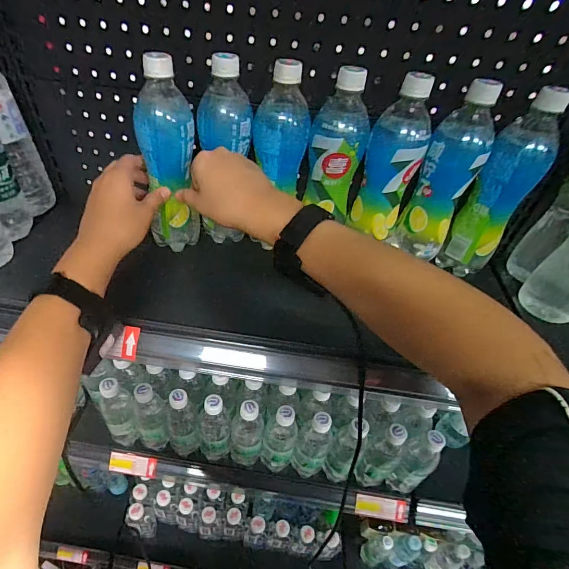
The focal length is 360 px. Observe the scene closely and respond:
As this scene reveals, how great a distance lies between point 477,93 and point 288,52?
214mm

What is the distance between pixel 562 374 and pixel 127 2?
552 millimetres

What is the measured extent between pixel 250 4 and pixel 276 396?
21.92 inches

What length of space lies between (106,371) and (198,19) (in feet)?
1.826

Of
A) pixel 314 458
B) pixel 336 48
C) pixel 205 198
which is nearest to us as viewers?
pixel 205 198

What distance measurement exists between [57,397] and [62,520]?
3.402 ft

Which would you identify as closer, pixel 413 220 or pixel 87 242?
pixel 87 242

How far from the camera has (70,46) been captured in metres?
0.445

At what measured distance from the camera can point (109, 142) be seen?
1.686 feet

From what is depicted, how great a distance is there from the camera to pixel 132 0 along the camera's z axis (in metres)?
0.416

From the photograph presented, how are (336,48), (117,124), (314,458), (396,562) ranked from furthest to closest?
(396,562)
(314,458)
(117,124)
(336,48)

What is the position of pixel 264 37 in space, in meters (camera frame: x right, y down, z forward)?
(-0.026, -0.275, 0.431)

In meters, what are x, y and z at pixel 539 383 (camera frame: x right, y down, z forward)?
(0.180, 0.072, 0.265)

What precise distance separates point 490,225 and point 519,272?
112 mm

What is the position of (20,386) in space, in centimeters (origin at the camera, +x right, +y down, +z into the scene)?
(-19.5, 7.5, 23.8)

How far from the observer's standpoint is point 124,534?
99.1cm

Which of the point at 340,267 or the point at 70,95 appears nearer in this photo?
the point at 340,267

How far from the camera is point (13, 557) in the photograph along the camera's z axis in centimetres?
20.1

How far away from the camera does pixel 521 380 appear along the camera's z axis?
0.270 metres

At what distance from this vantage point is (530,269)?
52.9 cm

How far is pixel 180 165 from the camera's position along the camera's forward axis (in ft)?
1.442

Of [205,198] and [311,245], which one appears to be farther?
[205,198]

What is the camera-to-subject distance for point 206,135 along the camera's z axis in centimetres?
43.9
